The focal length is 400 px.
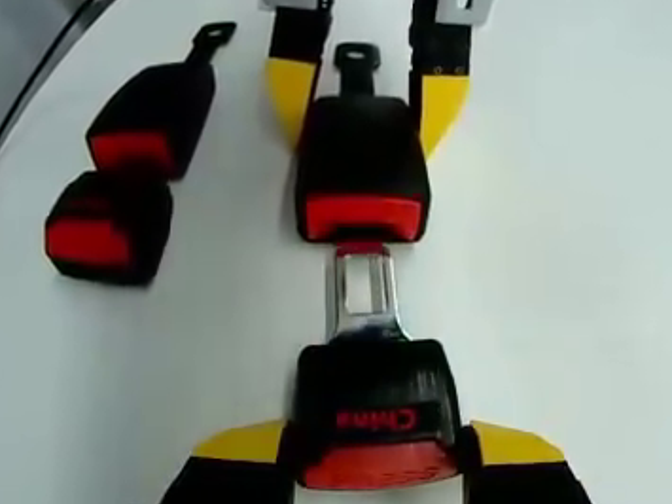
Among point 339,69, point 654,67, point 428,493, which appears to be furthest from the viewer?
point 654,67

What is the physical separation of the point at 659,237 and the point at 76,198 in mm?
294

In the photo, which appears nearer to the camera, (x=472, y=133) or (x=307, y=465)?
(x=307, y=465)

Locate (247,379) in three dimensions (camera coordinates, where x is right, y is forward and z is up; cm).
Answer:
(-3.3, 14.0, -4.7)

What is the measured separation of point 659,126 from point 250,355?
325 mm

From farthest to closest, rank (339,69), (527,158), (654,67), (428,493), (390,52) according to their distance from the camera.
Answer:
(654,67), (390,52), (339,69), (527,158), (428,493)

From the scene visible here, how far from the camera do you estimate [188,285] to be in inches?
6.21

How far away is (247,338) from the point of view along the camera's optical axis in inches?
5.81

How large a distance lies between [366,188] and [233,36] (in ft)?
0.624

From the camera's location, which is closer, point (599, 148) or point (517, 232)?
point (517, 232)

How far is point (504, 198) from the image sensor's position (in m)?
0.184

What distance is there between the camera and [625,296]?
6.17 inches

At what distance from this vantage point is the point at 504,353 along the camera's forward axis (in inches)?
5.71

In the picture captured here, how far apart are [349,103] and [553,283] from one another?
12.5 centimetres

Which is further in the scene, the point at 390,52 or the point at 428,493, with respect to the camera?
the point at 390,52

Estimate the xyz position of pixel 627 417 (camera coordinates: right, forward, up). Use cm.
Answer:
(12.2, 12.8, -7.4)

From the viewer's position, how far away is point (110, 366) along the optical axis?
13.9cm

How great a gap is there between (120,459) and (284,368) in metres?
0.075

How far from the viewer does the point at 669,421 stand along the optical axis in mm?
124

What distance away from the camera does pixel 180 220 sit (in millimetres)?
173

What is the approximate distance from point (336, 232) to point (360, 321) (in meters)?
0.037

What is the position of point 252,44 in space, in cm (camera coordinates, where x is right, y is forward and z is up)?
(-6.0, 24.8, 14.3)

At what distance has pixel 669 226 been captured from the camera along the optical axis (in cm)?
17.9
